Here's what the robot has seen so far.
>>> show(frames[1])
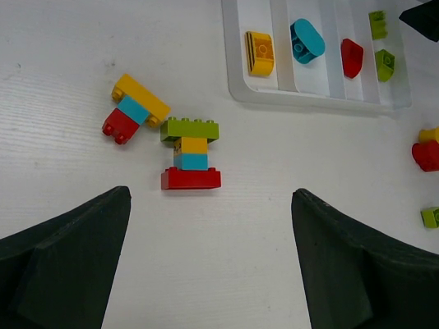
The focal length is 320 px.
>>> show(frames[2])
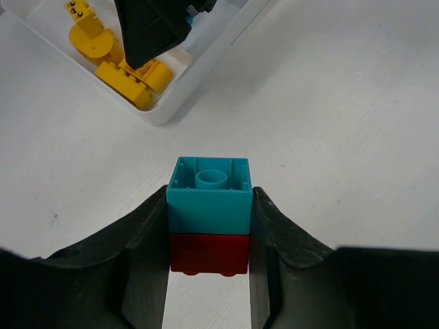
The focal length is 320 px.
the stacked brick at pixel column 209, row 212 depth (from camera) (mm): 119
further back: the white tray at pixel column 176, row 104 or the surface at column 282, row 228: white tray at pixel column 176, row 104
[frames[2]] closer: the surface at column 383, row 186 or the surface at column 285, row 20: surface at column 383, row 186
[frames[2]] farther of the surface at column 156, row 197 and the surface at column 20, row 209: surface at column 20, row 209
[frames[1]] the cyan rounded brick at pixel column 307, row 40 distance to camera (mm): 462
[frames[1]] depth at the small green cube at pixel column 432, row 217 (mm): 553
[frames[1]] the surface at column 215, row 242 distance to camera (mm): 394
